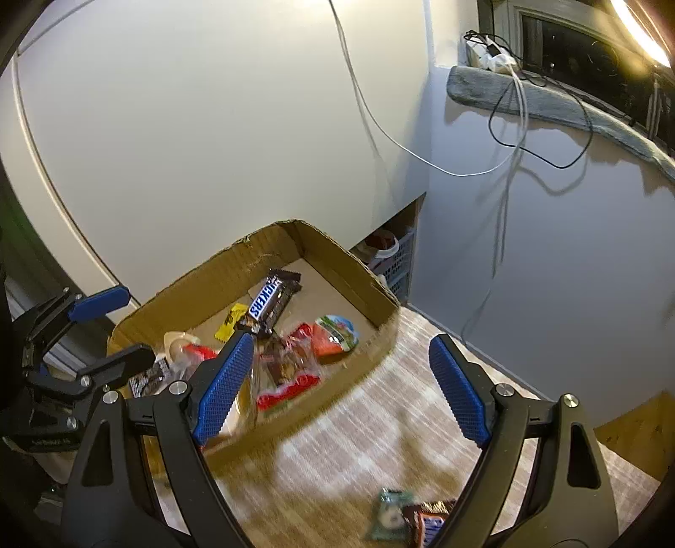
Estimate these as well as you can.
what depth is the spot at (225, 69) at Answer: 19.5 cm
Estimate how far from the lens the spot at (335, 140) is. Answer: 35.0 cm
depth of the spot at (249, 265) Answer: 27.7 cm
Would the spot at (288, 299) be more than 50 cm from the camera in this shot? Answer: No
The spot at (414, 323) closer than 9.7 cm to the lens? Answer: No
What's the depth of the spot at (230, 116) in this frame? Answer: 23.2 cm
